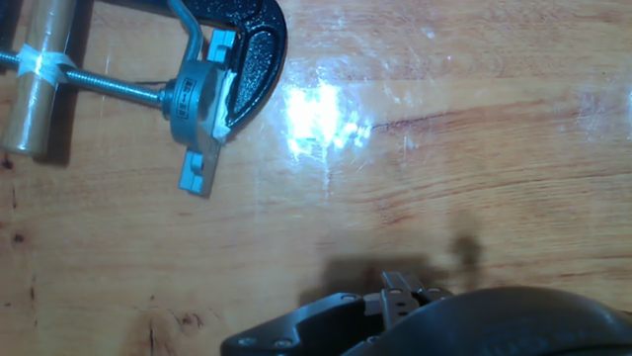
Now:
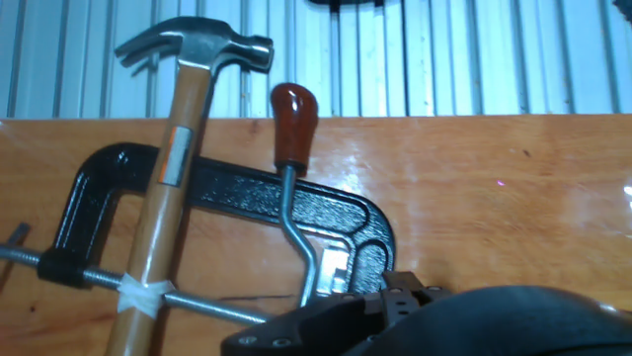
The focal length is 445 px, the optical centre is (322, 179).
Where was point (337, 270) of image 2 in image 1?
[222, 45]
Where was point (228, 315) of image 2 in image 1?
[127, 92]
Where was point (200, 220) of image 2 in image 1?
[103, 11]
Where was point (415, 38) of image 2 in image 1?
out of view
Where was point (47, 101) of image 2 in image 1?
out of view
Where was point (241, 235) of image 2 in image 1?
[142, 26]
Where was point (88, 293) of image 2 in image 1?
[4, 77]
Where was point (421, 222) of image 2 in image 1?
[315, 14]
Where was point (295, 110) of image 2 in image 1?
out of view
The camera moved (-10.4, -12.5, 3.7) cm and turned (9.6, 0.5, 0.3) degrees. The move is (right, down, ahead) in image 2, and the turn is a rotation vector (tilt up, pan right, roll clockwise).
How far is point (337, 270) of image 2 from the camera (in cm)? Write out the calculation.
Match in image 1: (222, 45)
Lens distortion: small
Corrected for the turn = (222, 45) rotated by (-9.6, -0.5, -0.3) degrees = (221, 123)
Parallax in y = 123 - 270 = -147 px
Pixels from centre = 123 - 179 = -56 px
Depth = (focal length · move down - pixels from centre · move ahead) / parallax = (445 · (-12.5) - (-56) · 3.7) / (-147) = (-5562.5 - (-207.2)) / (-147) = -5355.3 / (-147) = 36.4 cm
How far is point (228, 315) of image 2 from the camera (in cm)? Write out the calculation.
Match in image 1: (127, 92)
Lens distortion: small
Corrected for the turn = (127, 92) rotated by (-9.6, -0.5, -0.3) degrees = (126, 168)
Parallax in y = 168 - 315 = -147 px
Pixels from centre = 168 - 179 = -11 px
Depth = (focal length · move down - pixels from centre · move ahead) / parallax = (445 · (-12.5) - (-11) · 3.7) / (-147) = (-5562.5 - (-40.7)) / (-147) = -5521.8 / (-147) = 37.6 cm
